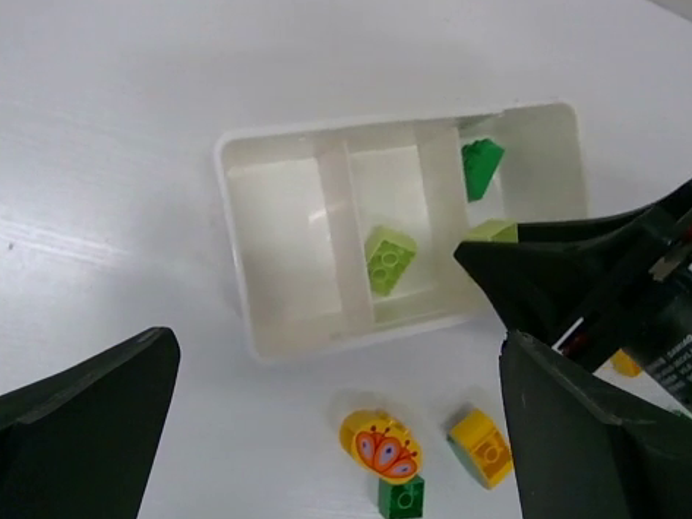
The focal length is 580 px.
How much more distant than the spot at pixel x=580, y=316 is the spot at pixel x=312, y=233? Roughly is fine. Around 7 inches.
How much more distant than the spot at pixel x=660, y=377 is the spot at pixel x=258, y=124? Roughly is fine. Around 6 inches.
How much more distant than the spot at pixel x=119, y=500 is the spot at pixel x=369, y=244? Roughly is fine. Around 13 inches.
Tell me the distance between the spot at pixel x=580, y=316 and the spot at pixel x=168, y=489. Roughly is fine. Around 12 inches.
